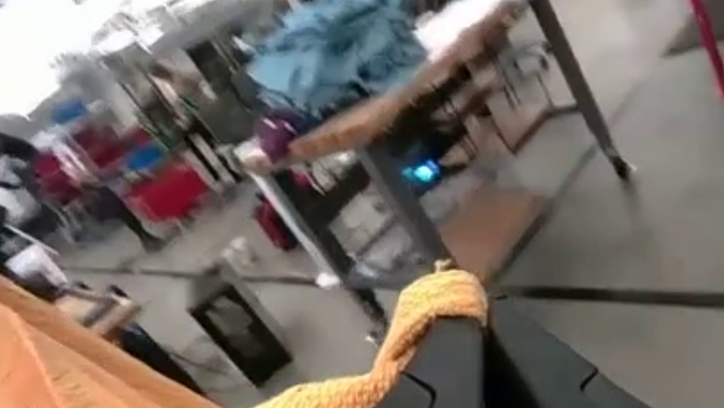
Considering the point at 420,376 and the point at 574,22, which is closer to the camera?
the point at 420,376

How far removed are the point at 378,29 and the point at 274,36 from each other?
342 millimetres

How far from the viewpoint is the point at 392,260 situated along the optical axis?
2.156 metres

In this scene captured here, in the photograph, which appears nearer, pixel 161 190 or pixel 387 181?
pixel 387 181

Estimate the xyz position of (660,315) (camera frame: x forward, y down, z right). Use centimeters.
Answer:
(174.3, 35.7, 95.9)

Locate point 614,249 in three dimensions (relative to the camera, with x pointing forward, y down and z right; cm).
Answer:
(215.2, 17.6, 98.5)

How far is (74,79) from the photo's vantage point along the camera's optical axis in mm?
5214

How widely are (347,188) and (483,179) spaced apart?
1.806 ft

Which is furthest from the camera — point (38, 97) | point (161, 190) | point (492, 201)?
point (38, 97)

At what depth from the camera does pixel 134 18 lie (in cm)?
517.5

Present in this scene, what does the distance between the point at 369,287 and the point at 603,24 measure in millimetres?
3388

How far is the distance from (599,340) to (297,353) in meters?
1.539

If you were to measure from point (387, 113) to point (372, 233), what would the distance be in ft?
2.843

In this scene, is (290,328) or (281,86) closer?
(281,86)

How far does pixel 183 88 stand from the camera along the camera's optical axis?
537.3 centimetres

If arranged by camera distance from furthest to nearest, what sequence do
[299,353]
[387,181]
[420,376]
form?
[299,353] > [387,181] > [420,376]

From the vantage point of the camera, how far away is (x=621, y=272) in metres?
2.017

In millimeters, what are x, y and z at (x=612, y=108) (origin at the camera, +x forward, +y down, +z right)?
(3190, -549, 1437)

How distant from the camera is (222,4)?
5235 mm

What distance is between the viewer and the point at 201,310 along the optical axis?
8.824 feet

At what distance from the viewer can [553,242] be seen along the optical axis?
241.2 centimetres

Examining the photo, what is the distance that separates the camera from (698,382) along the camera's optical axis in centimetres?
147.9

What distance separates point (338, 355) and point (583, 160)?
5.106 feet
